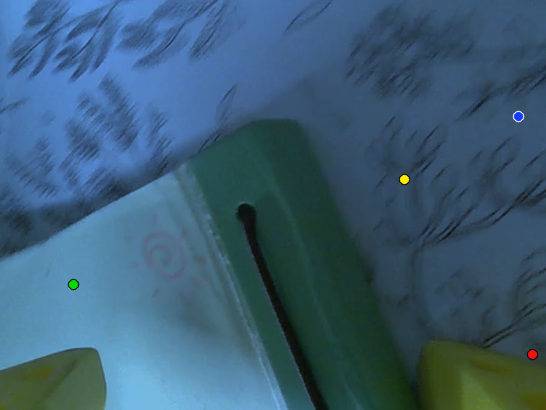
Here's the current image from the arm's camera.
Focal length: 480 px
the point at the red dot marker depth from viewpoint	8.7 centimeters.
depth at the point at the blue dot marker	8.2 centimeters.
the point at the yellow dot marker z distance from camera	9.3 centimeters.
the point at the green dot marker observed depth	12.8 centimeters.
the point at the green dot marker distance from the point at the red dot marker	10.9 centimeters.
